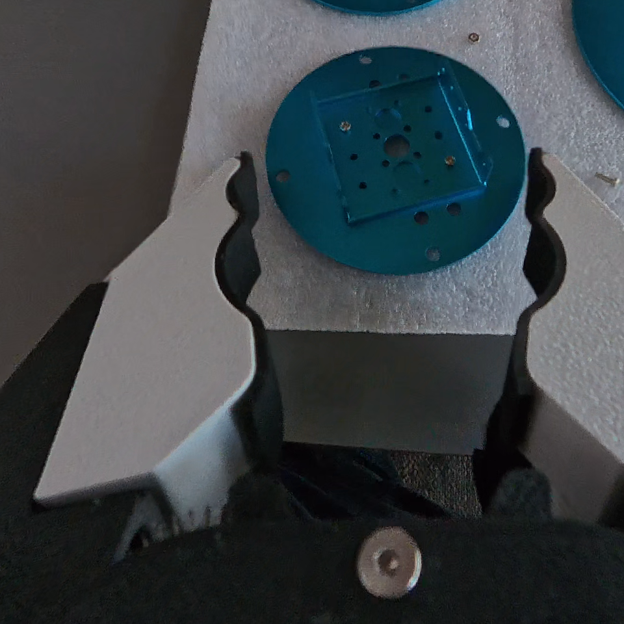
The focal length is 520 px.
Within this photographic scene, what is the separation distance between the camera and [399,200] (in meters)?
0.148

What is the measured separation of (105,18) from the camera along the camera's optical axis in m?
0.184

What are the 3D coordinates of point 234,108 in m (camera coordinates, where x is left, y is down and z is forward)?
(0.025, -0.069, 0.167)

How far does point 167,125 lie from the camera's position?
0.563 feet

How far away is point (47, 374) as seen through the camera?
3.31 inches

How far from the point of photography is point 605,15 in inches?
6.09

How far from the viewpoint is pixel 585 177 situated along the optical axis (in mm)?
147

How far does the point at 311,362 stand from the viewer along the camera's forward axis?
151 mm

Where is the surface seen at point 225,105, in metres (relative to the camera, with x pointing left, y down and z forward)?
(0.027, -0.070, 0.167)

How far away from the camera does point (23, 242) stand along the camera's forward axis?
16.9 cm

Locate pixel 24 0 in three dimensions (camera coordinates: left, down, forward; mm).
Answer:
(104, -116, 189)

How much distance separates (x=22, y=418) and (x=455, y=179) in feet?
0.385

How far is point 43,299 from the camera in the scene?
6.47 inches
